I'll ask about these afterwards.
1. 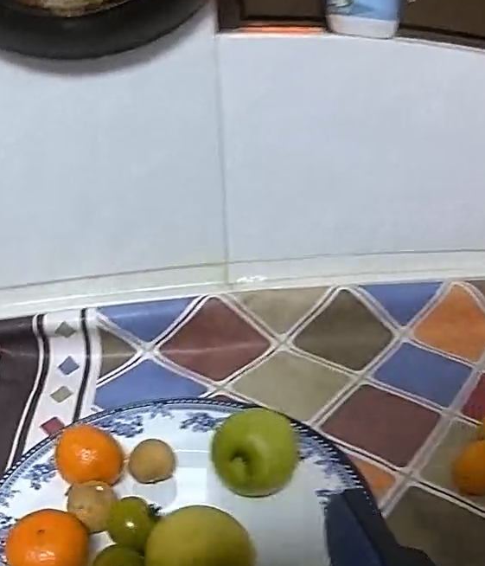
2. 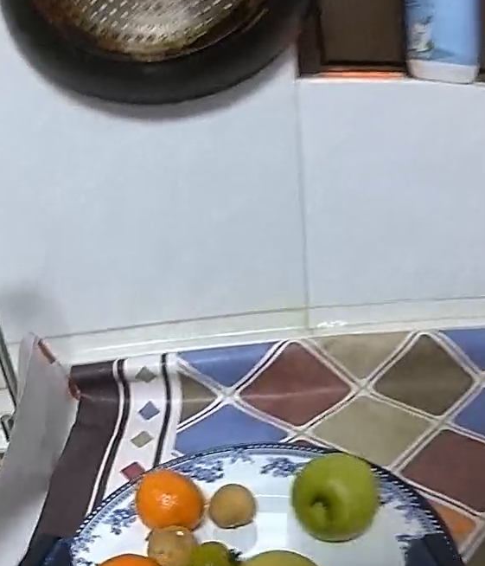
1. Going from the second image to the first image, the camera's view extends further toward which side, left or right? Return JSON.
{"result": "right"}
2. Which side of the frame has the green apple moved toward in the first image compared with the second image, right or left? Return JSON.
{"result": "left"}
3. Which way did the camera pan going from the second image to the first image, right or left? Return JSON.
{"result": "right"}
